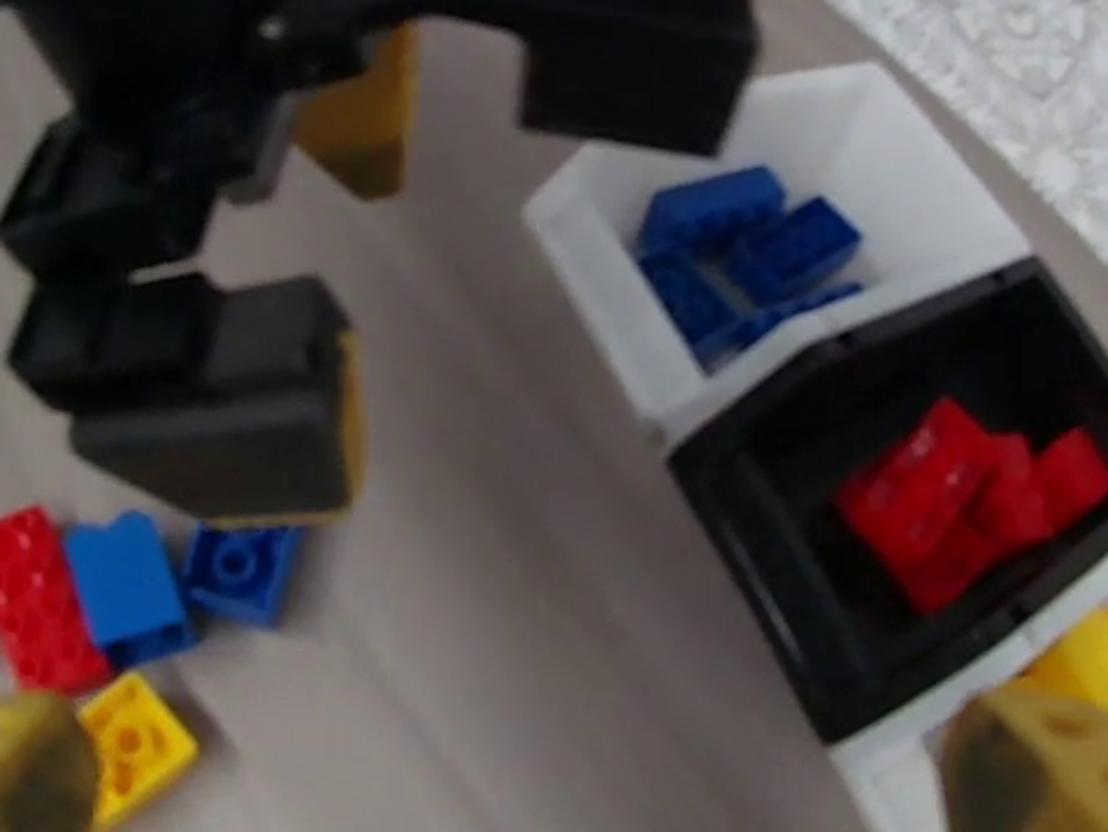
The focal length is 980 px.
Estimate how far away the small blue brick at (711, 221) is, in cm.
42.6
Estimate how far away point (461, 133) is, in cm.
46.2
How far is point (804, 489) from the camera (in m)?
0.371
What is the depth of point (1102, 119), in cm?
50.2
